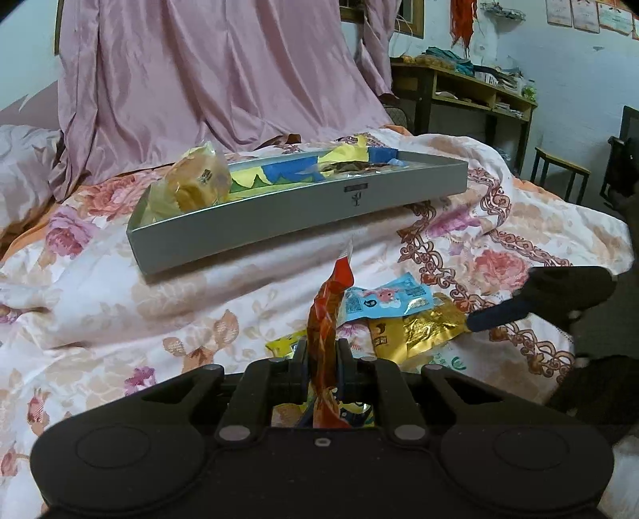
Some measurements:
**quick q: the pink sheet at (200, 72) farther from cam than the pastry packet at (196, 180)? Yes or no?**
yes

**What distance is the floral bedspread at (120, 319) from the camera at?**
20.2 centimetres

**How much deeper does point (442, 86) sit in the image than point (256, 191)?**
76.1 centimetres

**Which is nearer to the camera, would you say: point (131, 348) or point (542, 297)?**
point (542, 297)

**The grey tray at (296, 208) or point (199, 56): which one is farther away from the camera?**
point (199, 56)

